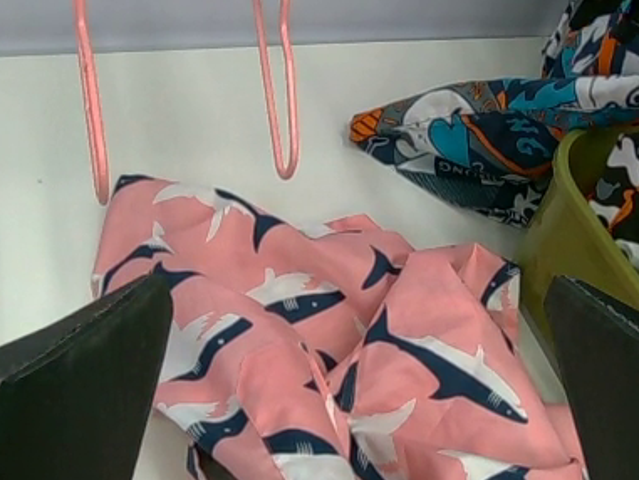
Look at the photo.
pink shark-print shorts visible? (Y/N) Y
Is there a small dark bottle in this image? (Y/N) N
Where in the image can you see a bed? I don't see the bed anywhere in the frame.
